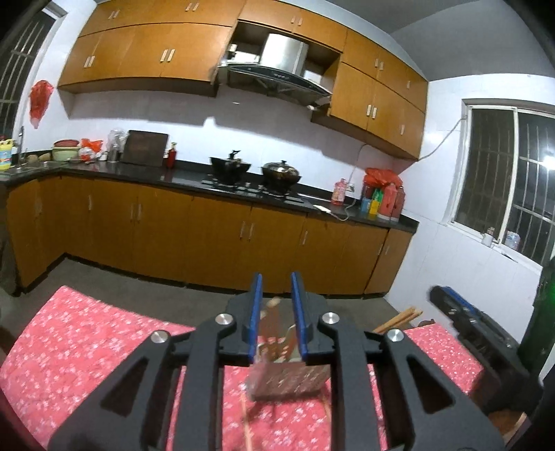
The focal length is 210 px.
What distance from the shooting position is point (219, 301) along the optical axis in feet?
4.676

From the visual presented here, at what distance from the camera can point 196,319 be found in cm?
118.2

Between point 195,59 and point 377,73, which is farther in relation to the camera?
point 377,73

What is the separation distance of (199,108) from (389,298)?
2592 millimetres

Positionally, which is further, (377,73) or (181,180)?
(377,73)

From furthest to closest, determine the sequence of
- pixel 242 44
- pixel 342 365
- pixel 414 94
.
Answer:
1. pixel 414 94
2. pixel 242 44
3. pixel 342 365

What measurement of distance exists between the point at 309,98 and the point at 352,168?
0.861m

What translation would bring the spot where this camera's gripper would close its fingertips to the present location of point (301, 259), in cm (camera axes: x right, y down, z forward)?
(18.1, 21.1, 142.6)

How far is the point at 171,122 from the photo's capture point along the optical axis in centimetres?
152.9

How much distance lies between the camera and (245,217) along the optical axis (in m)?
1.357

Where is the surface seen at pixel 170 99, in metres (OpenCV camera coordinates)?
(-0.929, -1.111, 1.461)

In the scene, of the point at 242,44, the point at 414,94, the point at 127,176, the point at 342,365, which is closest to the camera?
the point at 342,365

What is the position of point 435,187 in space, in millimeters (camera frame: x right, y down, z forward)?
(1492, -367, 1568)

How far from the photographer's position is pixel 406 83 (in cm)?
148.0

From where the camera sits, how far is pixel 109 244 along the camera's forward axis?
1183 millimetres

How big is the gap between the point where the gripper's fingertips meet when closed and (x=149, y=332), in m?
0.373

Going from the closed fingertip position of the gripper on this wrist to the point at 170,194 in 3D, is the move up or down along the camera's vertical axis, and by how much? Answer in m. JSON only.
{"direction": "up", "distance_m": 0.235}

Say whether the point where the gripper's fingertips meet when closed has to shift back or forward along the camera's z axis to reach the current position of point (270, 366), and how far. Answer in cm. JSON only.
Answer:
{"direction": "forward", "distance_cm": 9.9}

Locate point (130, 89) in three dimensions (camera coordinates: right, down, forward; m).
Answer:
(-1.324, -1.238, 1.279)

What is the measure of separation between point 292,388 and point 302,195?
1.758 metres

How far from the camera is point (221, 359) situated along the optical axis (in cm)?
6.7

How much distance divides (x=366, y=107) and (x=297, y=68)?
2.174 ft

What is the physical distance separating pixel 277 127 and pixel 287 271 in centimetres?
123.5

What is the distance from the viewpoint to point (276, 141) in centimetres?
179.3

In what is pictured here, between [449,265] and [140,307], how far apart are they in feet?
7.683

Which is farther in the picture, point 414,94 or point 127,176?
point 414,94

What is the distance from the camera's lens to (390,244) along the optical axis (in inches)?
67.88
